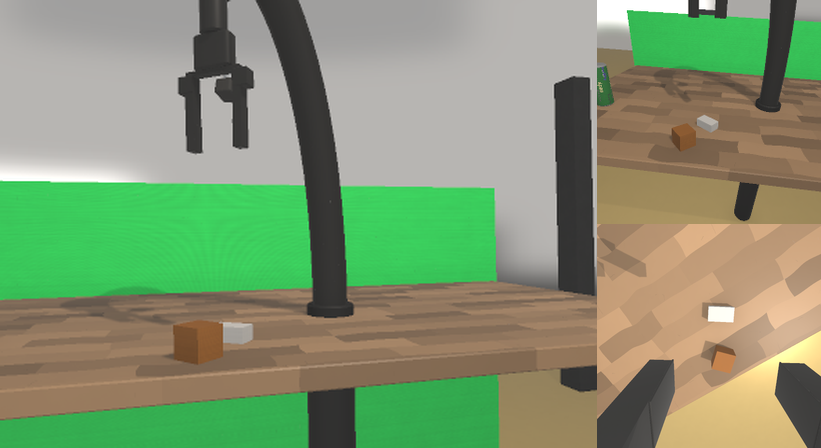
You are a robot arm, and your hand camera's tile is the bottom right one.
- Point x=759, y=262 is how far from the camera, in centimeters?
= 34.1
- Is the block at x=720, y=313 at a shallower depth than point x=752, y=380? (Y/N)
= Y
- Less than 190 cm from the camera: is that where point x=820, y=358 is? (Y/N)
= Y
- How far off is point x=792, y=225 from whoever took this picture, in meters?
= 0.324
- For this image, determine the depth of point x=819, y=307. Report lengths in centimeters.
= 36.8
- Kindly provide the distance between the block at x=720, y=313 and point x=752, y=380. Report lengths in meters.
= 0.904
